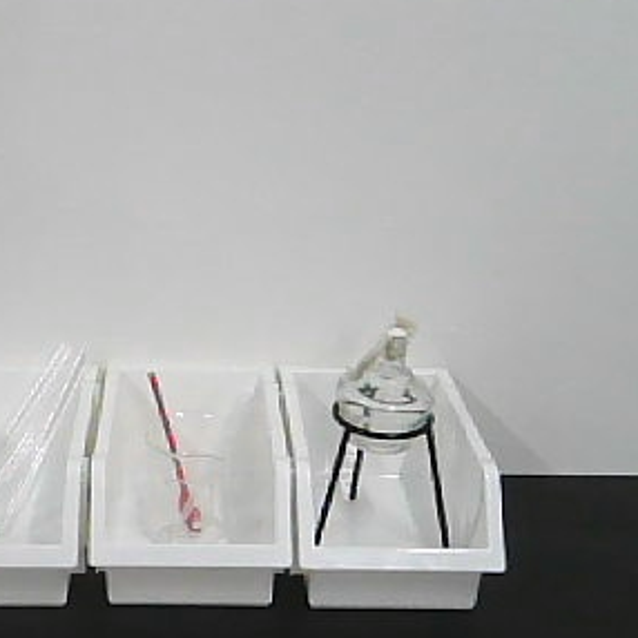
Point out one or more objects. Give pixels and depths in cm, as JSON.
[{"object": "clear glass tubes", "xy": [30, 447], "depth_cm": 100.4}, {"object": "small beaker in bin", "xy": [166, 518], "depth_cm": 96.6}, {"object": "black metal tripod stand", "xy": [355, 465], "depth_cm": 102.2}, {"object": "red striped stirring rod", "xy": [192, 514], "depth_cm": 96.2}, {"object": "round glass flask", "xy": [382, 400], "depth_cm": 90.6}]
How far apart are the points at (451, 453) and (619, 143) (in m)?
0.30
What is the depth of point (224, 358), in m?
1.01
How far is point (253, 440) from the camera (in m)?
1.02
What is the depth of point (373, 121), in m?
0.92
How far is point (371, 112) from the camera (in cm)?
91.8
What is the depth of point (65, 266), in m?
0.97
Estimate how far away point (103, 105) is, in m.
0.92
